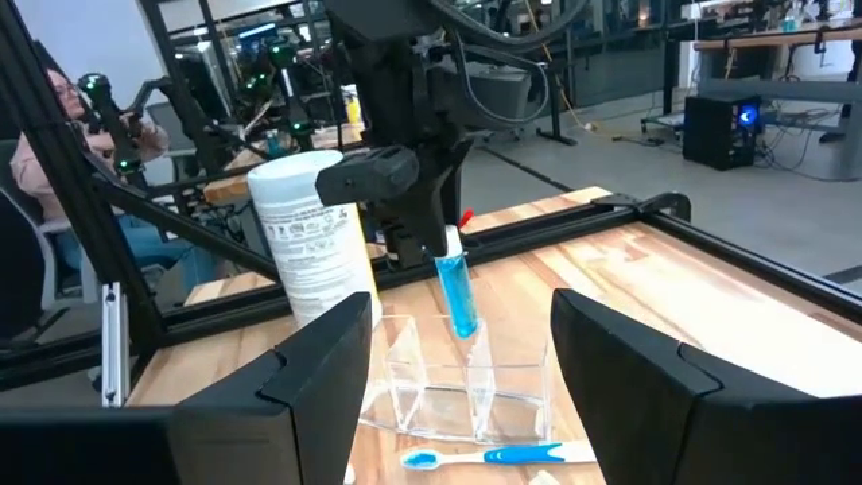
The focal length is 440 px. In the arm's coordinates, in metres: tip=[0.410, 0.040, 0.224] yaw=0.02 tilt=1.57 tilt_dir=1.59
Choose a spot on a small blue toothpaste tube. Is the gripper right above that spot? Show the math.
Small blue toothpaste tube: at (453, 274)
Spot straight below the gripper: below the image
Offset right in the image ≈ -0.013 m
Offset up in the image ≈ 0.210 m
Image right, in the arm's axes = (cos(yaw), sin(yaw)) = (cos(0.02), sin(0.02)) = (1.000, 0.020)
Image up, in the arm's axes = (-sin(yaw), cos(yaw)) = (-0.020, 1.000)
Move = offset right * image right + offset up * image up = -0.013 * (1.000, 0.020) + 0.210 * (-0.020, 1.000) = (-0.017, 0.210) m
New position = tip + move = (0.410, 0.040) + (-0.017, 0.210) = (0.393, 0.250) m
Distance to move = sqrt((-0.017)^2 + 0.210^2) = 0.211 m
Lined up (within 0.02 m)? 0.211 >= 0.02, so no
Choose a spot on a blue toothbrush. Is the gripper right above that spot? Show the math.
Blue toothbrush: at (573, 451)
Spot straight below the gripper: below the image
Offset right in the image ≈ 0.048 m
Offset up in the image ≈ 0.152 m
Image right, in the arm's axes = (cos(yaw), sin(yaw)) = (cos(0.02), sin(0.02)) = (1.000, 0.020)
Image up, in the arm's axes = (-sin(yaw), cos(yaw)) = (-0.020, 1.000)
Move = offset right * image right + offset up * image up = 0.048 * (1.000, 0.020) + 0.152 * (-0.020, 1.000) = (0.045, 0.153) m
New position = tip + move = (0.410, 0.040) + (0.045, 0.153) = (0.455, 0.193) m
Distance to move = sqrt(0.045^2 + 0.153^2) = 0.159 m
Lined up (within 0.02 m)? 0.159 >= 0.02, so no
